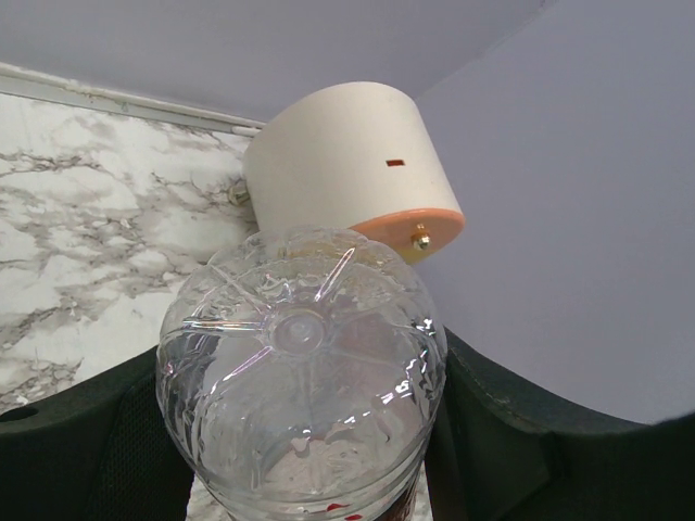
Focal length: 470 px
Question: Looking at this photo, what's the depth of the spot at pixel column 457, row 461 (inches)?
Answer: 3.7

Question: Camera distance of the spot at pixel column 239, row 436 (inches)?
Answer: 3.5

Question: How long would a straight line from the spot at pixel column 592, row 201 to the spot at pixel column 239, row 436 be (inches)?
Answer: 30.3

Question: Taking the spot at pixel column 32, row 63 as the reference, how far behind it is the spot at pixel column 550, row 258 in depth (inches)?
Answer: 11.3

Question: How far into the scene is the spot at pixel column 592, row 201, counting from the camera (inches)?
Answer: 29.0

